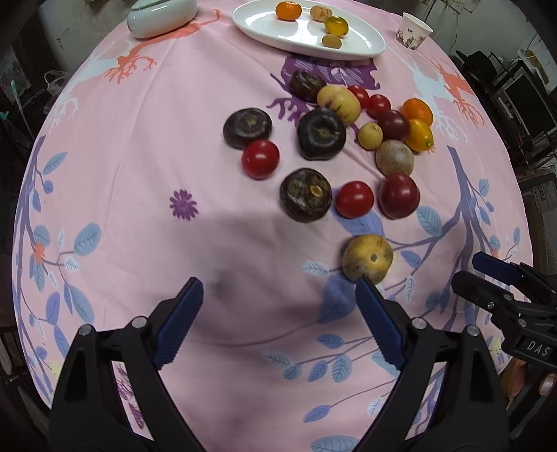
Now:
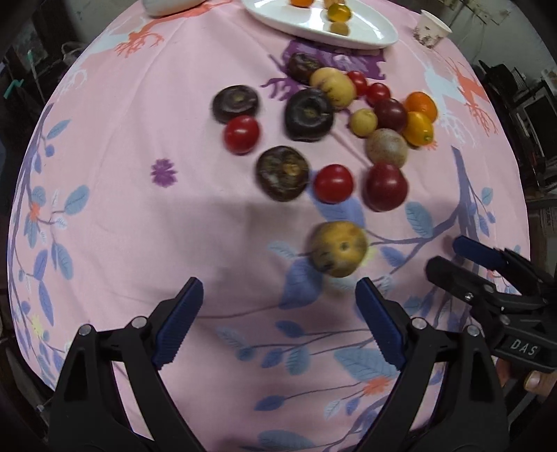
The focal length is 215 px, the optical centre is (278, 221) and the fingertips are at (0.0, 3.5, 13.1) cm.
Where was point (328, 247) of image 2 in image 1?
[360, 261]
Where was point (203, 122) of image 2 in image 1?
[217, 149]
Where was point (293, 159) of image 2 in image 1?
[316, 180]
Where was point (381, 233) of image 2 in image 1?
[398, 238]
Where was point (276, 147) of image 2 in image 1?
[298, 170]
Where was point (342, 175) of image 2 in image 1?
[362, 191]
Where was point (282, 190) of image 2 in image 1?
[310, 212]
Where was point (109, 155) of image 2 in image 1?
[117, 190]
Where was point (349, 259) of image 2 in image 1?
[379, 268]
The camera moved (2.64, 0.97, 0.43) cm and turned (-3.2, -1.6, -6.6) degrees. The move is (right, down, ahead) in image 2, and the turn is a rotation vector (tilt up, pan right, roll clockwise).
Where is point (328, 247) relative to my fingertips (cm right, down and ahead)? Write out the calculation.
In image 1: (360, 261)
Lens distortion: too large to triangulate
Estimated depth ≈ 14.0 cm
Right of the camera ≈ 3.4 cm
Down from the camera ≈ 1.8 cm
Offset = (right, down, depth) − fingertips = (3.4, 1.8, 14.0) − (0.0, 3.5, 13.1) = (3.4, -1.7, 0.9) cm
Is that point where the fingertips would close? maybe
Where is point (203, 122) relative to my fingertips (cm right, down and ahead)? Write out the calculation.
In image 1: (217, 149)
Lens distortion: too large to triangulate
Estimated depth ≈ 17.3 cm
Right of the camera ≈ -6.9 cm
Down from the camera ≈ -9.0 cm
Offset = (right, down, depth) − fingertips = (-6.9, -9.0, 17.3) − (0.0, 3.5, 13.1) = (-6.9, -12.5, 4.2) cm
Is that point where the fingertips would close? no
